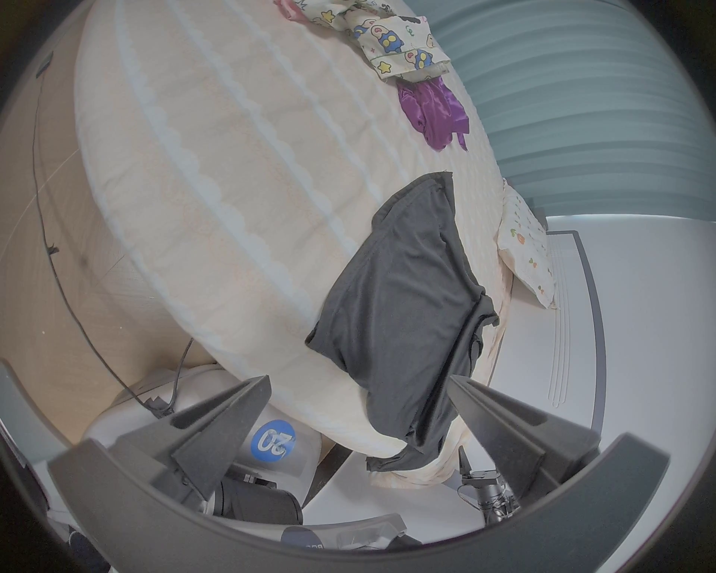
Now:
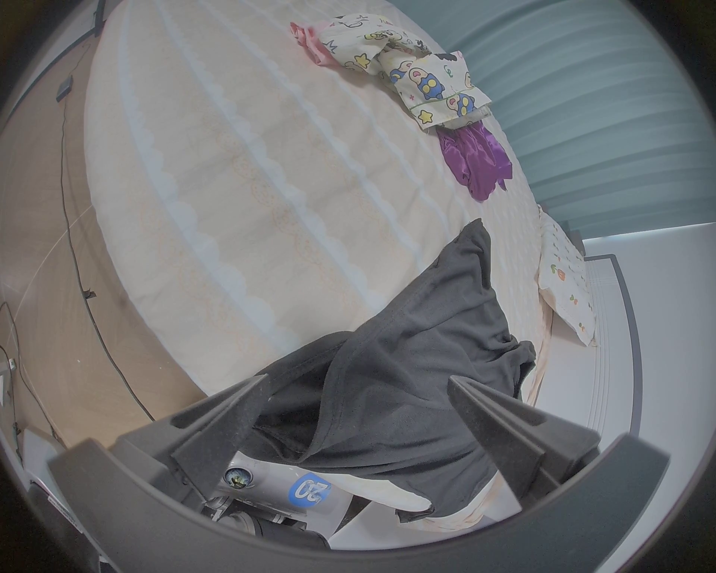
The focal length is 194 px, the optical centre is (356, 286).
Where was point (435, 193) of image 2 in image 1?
[387, 129]
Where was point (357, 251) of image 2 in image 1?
[304, 156]
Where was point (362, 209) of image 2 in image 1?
[312, 125]
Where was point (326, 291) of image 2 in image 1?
[272, 181]
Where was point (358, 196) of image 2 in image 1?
[309, 115]
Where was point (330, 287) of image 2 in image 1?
[276, 179]
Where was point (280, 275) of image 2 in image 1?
[230, 163]
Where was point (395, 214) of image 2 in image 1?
[344, 135]
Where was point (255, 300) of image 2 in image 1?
[205, 181]
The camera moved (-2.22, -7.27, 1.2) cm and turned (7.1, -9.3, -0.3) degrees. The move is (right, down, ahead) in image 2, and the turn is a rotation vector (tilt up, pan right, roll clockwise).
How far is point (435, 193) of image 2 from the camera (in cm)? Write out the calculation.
In image 1: (387, 129)
Lens distortion: too large to triangulate
Estimated depth ≈ 23.8 cm
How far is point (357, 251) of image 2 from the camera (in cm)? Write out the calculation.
In image 1: (304, 156)
Lens distortion: too large to triangulate
Estimated depth ≈ 16.7 cm
